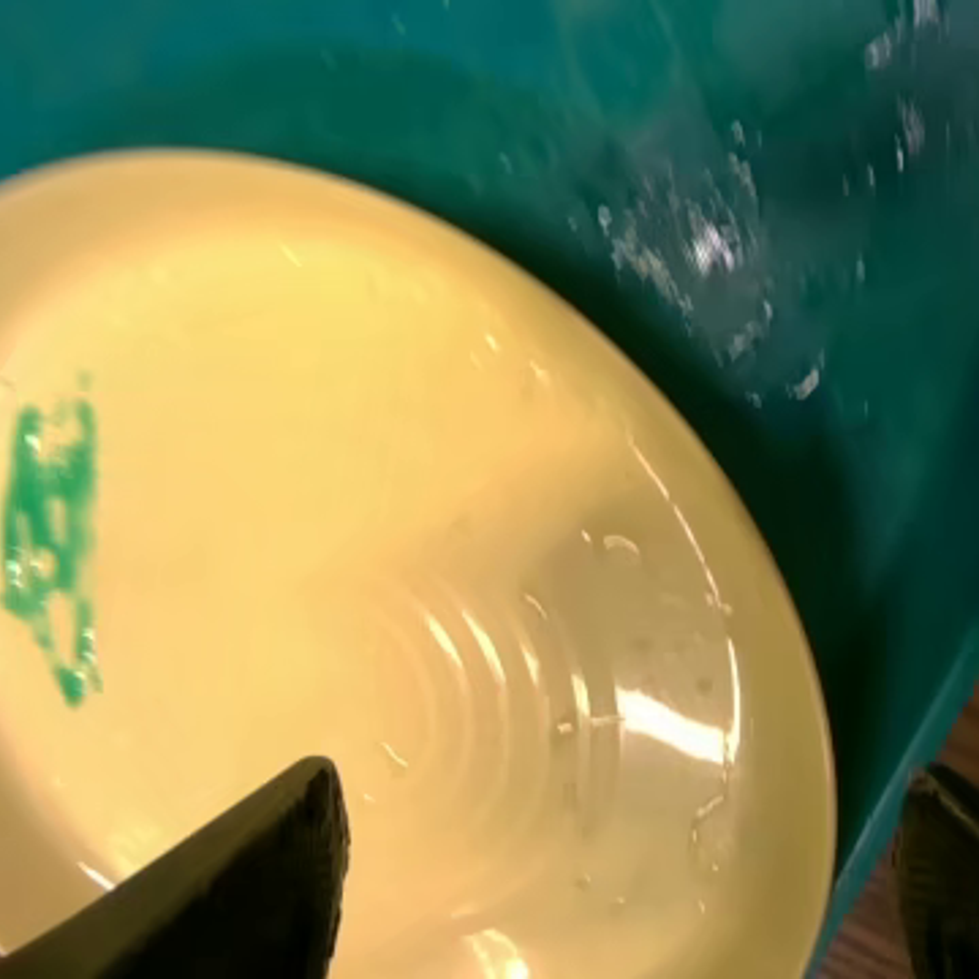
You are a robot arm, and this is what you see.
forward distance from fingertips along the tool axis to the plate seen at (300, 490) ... 70 millimetres
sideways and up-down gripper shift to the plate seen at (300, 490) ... left 57 millimetres, then up 5 millimetres
